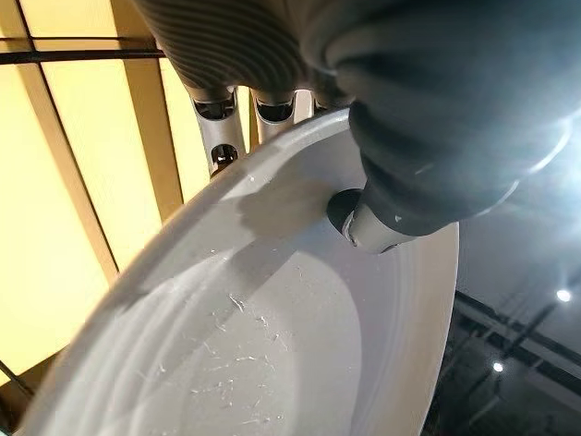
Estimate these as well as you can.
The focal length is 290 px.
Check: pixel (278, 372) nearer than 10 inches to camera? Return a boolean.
True
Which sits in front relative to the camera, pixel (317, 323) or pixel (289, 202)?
pixel (289, 202)
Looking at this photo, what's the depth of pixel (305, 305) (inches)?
5.6
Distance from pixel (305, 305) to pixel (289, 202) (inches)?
2.5
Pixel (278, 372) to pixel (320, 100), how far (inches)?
4.9
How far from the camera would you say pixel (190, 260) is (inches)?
2.9
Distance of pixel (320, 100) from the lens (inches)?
3.2
